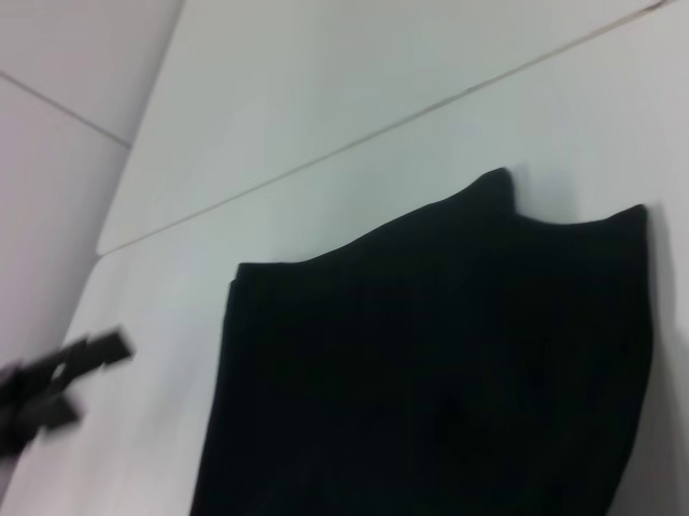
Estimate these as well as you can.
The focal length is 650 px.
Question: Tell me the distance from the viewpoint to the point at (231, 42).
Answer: The point at (231, 42) sits about 0.770 meters away.

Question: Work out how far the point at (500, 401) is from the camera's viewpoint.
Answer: Depth: 0.291 meters.

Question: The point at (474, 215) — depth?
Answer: About 0.355 meters.

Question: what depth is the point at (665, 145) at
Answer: The point at (665, 145) sits about 0.288 meters away.

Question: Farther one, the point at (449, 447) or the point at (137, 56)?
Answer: My answer is the point at (137, 56).

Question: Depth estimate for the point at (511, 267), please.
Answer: 0.319 meters.

